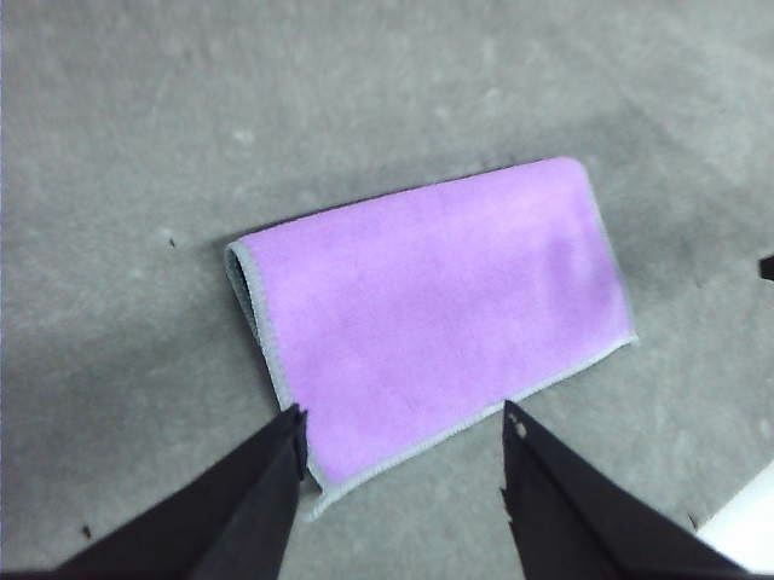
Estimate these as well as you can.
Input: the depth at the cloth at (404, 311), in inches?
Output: 11.4 inches
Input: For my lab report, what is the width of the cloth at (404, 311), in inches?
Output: 5.1 inches
